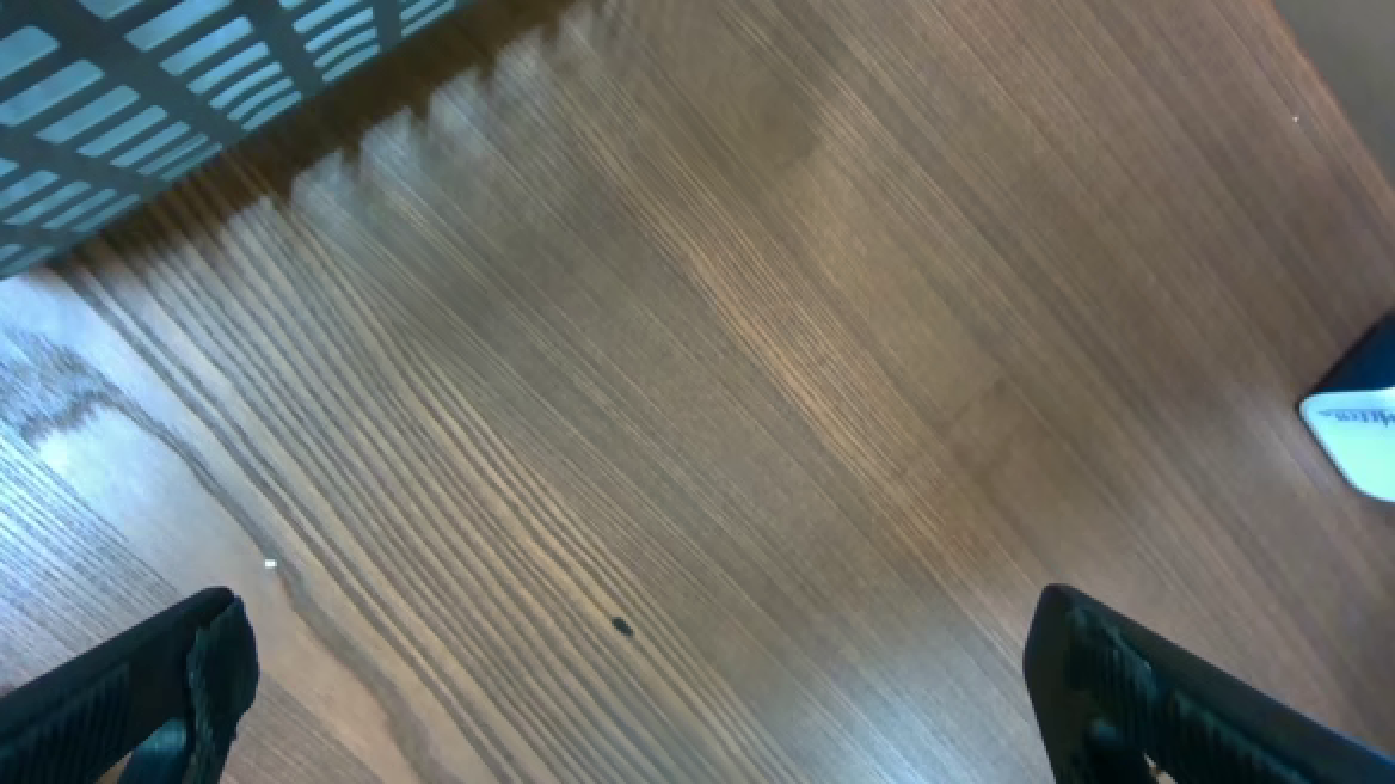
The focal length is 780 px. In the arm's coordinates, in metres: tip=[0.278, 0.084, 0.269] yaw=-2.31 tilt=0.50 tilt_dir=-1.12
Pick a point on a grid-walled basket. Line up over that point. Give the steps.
Grid-walled basket: pixel (96, 46)
Going straight down, the gripper lands at: (520, 428)
Offset right in the image ≈ -0.108 m
Offset up in the image ≈ 0.105 m
Image right, in the arm's axes = (cos(yaw), sin(yaw)) = (cos(-2.31), sin(-2.31)) = (-0.674, -0.739)
Image up, in the arm's axes = (-sin(yaw), cos(yaw)) = (0.739, -0.674)
Move = offset right * image right + offset up * image up = -0.108 * (-0.674, -0.739) + 0.105 * (0.739, -0.674) = (0.150, 0.009) m
New position = tip + move = (0.278, 0.084) + (0.150, 0.009) = (0.428, 0.093) m
Length of the move = sqrt(0.150^2 + 0.009^2) = 0.150 m
Lined up before the move (within 0.02 m)? 0.150 >= 0.02, so no
